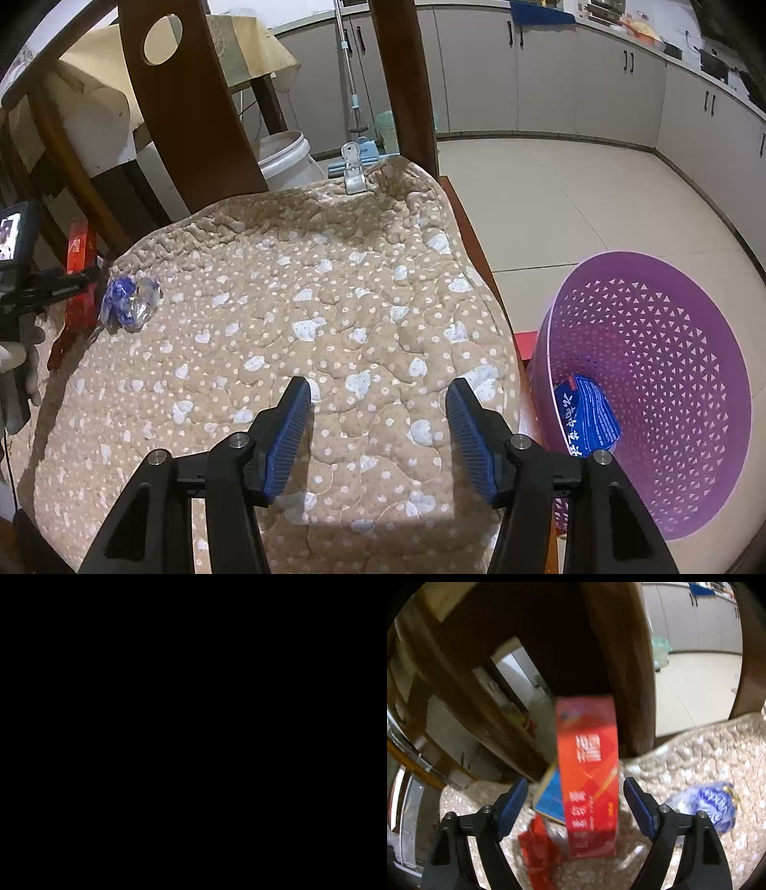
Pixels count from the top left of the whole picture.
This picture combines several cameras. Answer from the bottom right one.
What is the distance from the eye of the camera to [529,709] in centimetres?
127.9

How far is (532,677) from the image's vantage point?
138.6 centimetres

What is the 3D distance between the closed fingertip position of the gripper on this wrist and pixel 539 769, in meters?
0.04

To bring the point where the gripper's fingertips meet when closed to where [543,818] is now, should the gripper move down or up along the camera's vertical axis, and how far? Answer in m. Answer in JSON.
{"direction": "down", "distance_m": 0.059}

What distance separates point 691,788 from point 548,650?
186 mm

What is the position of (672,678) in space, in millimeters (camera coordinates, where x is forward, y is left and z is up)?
(817, -703, 440)

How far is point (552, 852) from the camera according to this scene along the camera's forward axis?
116 millimetres

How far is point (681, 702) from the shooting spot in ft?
2.19

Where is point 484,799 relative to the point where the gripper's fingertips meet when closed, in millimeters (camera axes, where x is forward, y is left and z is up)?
(76, 162, -72)

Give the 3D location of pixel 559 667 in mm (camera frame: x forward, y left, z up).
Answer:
(105, 12, 57)

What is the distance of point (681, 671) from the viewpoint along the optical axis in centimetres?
82.8

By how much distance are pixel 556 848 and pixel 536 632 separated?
20.0cm

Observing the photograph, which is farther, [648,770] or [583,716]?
[648,770]

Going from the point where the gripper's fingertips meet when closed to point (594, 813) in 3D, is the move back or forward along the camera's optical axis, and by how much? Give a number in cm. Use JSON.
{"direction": "back", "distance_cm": 3.7}

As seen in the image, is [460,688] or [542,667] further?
[542,667]

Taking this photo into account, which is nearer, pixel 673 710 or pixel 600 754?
pixel 600 754

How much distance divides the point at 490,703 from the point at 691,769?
204 millimetres

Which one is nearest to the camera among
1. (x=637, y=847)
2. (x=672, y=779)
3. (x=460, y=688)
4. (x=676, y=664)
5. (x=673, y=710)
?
(x=460, y=688)

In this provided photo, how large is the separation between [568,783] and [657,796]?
96 mm

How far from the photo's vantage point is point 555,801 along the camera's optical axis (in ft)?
0.41

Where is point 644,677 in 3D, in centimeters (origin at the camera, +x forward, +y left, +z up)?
(8.3, -4.6, 4.2)

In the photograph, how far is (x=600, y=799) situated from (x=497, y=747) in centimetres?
9.8

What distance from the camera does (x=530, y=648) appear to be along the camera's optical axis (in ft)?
0.33

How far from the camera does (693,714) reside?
594mm

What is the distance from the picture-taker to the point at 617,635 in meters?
0.06

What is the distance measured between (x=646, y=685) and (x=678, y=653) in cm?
153.3

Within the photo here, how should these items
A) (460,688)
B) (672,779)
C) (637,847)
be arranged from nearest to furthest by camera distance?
(460,688) < (637,847) < (672,779)
